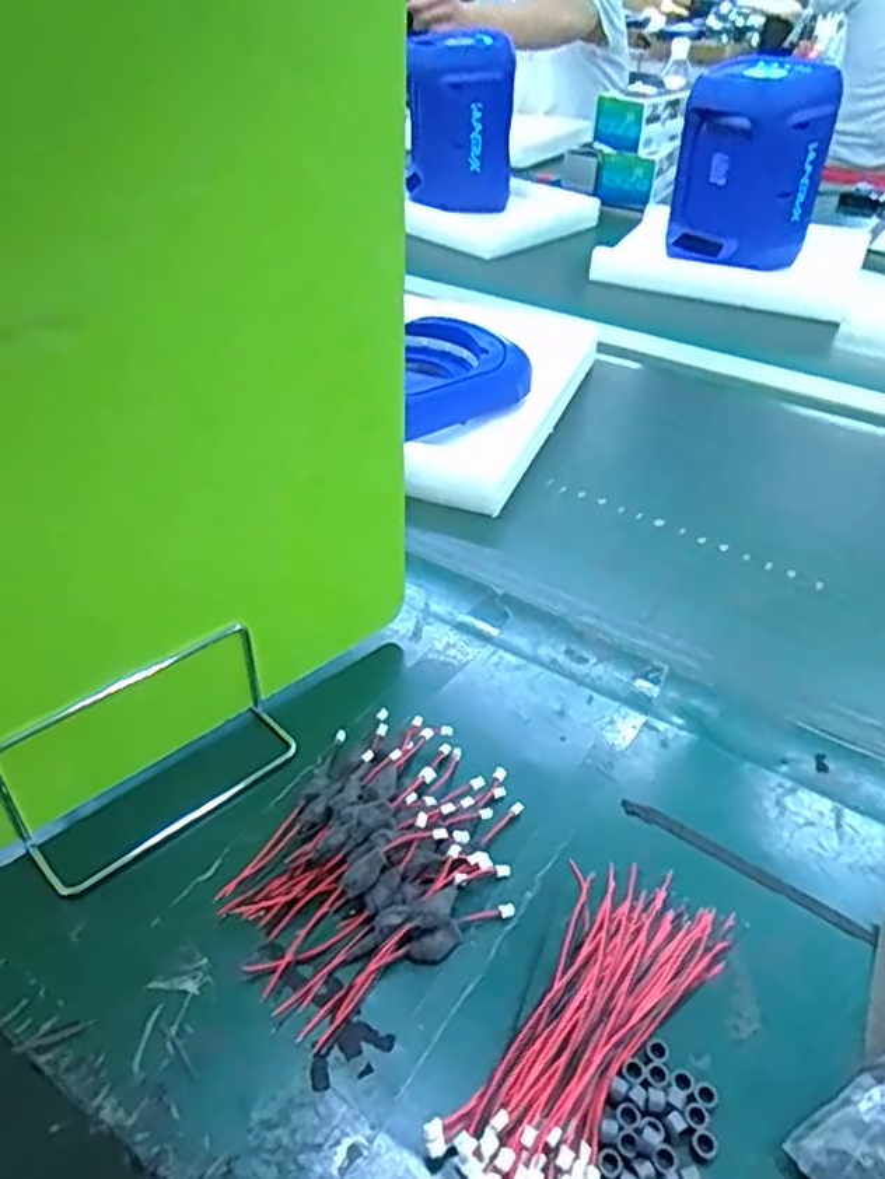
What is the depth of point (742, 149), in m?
0.97
